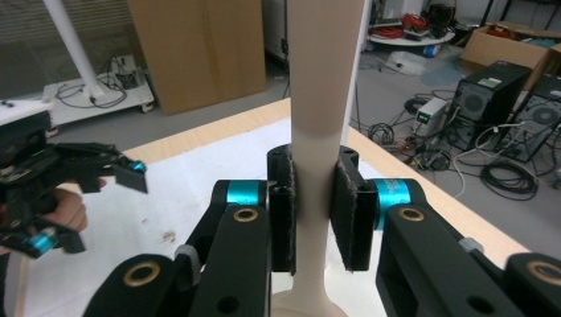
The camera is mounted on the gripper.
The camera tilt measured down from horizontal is 37 degrees.
